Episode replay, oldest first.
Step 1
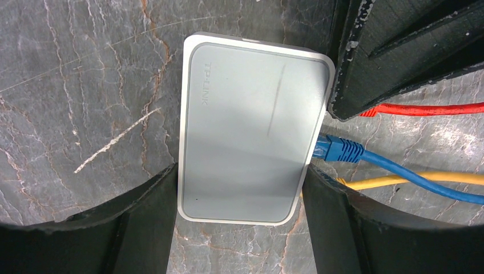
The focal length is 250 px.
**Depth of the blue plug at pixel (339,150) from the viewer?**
13.9 cm

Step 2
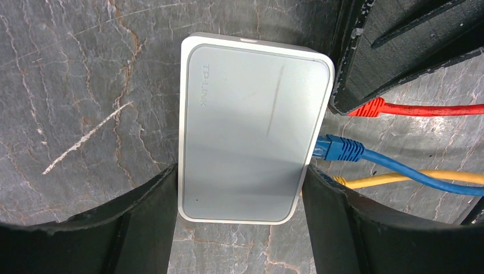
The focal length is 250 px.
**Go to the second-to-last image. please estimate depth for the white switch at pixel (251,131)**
12.2 cm

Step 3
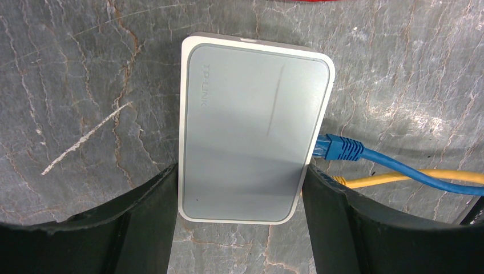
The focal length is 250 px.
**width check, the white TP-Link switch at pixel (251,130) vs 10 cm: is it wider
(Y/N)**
N

